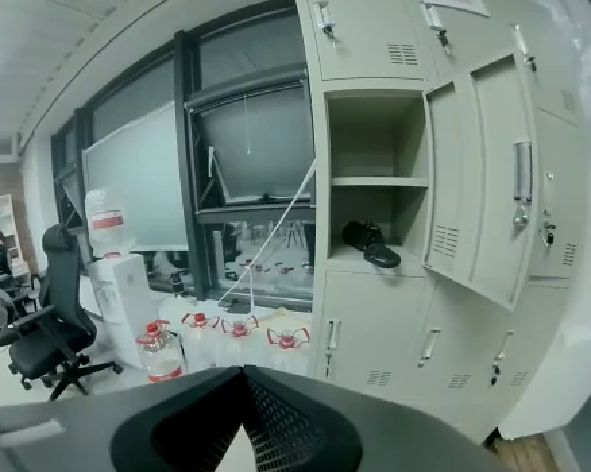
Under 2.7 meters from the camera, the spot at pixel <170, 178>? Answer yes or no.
yes
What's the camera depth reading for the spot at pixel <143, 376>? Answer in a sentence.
The spot at pixel <143, 376> has a depth from the camera of 0.916 meters.
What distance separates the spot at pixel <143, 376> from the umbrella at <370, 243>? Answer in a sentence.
The Euclidean distance from the spot at pixel <143, 376> to the umbrella at <370, 243> measures 1.553 meters.
